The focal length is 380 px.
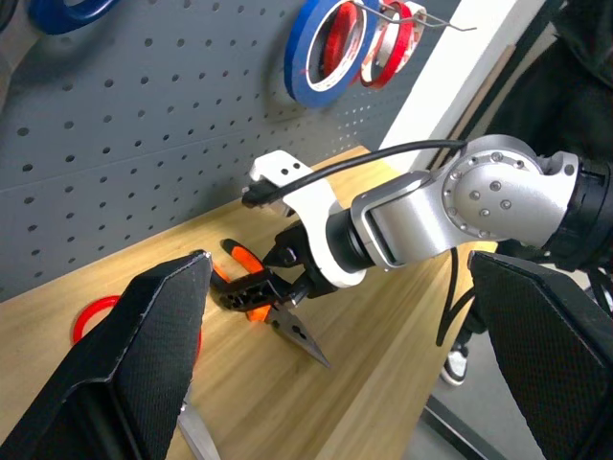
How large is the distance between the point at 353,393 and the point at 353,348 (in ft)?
0.141

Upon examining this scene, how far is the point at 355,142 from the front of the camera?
0.653 metres

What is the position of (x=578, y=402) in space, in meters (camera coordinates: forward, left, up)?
(0.063, -0.047, -0.029)

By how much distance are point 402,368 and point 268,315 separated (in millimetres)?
135

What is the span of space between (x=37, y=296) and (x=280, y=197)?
0.199 meters

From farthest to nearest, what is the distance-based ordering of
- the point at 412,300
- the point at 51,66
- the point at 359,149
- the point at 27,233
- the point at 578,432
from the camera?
the point at 359,149 → the point at 412,300 → the point at 27,233 → the point at 51,66 → the point at 578,432

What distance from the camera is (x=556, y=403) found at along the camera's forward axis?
68 mm

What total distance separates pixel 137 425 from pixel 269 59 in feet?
1.065

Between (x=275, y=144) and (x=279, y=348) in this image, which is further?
(x=275, y=144)

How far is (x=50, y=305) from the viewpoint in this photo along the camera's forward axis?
282 mm

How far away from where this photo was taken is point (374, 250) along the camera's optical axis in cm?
26.1

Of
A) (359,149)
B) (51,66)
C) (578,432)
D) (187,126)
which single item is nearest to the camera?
(578,432)

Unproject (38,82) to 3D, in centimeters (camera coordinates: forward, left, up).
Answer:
(19.9, 14.1, 8.0)

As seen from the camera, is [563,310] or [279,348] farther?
[279,348]

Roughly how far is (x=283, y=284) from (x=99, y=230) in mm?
157

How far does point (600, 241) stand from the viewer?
0.212 m

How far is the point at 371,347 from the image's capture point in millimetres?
354

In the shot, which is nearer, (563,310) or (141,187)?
(563,310)

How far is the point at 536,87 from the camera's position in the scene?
2.788 ft

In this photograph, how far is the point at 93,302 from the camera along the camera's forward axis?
0.971 feet

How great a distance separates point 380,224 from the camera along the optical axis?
10.13 inches

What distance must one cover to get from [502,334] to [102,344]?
84mm

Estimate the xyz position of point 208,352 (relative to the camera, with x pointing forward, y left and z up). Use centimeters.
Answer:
(29.8, 7.5, -9.4)
